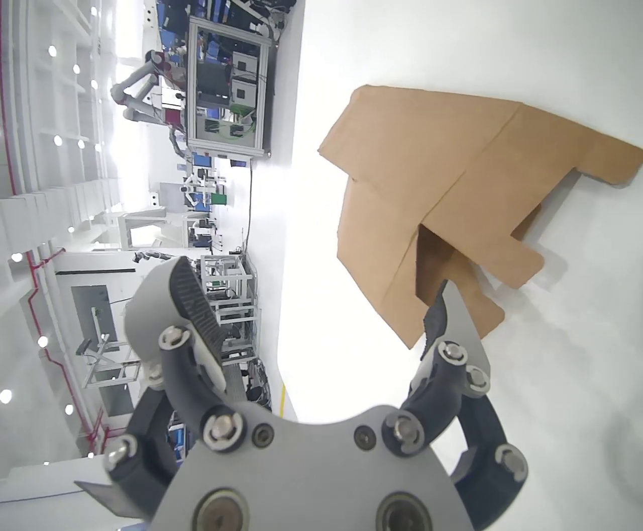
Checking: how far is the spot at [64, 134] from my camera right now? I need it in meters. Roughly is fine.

around 5.7 meters

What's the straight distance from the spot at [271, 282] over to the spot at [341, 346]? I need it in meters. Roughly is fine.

around 2.8 meters

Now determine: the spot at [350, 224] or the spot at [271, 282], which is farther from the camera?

the spot at [271, 282]

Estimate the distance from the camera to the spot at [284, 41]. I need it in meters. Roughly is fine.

around 2.3 meters

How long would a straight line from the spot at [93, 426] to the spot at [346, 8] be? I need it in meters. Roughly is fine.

around 11.0 meters

